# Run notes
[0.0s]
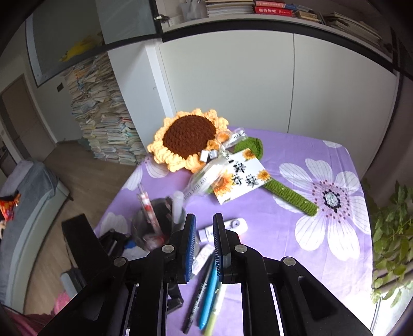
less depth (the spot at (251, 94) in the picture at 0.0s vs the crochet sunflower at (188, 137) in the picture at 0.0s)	crochet sunflower at (188, 137) in the picture at 0.0s
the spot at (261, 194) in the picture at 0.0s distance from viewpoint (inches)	12
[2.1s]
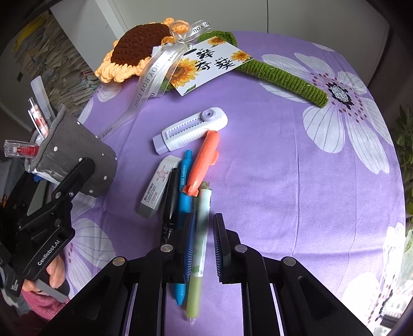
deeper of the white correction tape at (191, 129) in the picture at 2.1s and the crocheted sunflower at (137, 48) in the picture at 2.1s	crocheted sunflower
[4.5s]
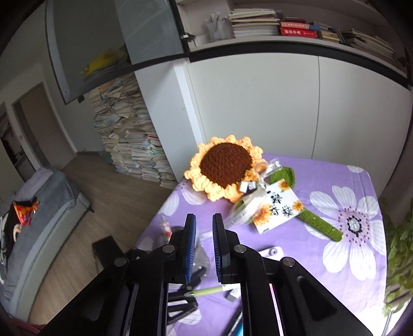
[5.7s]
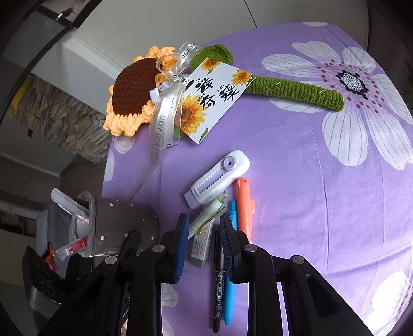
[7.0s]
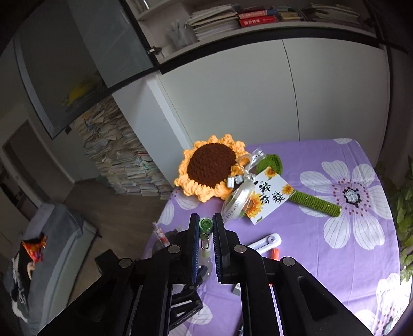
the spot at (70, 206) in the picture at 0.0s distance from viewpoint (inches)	41
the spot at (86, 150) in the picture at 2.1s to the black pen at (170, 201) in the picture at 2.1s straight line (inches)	4
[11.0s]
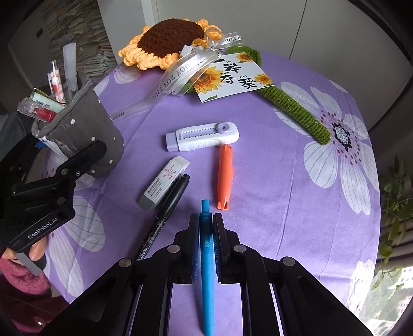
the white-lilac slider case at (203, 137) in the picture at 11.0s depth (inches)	6
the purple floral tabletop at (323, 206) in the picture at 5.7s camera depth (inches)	5
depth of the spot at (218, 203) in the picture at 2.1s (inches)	5
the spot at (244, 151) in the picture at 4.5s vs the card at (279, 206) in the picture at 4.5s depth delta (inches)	4
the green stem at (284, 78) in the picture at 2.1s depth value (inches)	6
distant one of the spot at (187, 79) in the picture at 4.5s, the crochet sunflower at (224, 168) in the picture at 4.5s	spot at (187, 79) in the picture at 4.5s
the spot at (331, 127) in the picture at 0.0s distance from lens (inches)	20
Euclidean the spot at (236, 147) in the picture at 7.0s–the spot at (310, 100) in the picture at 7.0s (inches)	16
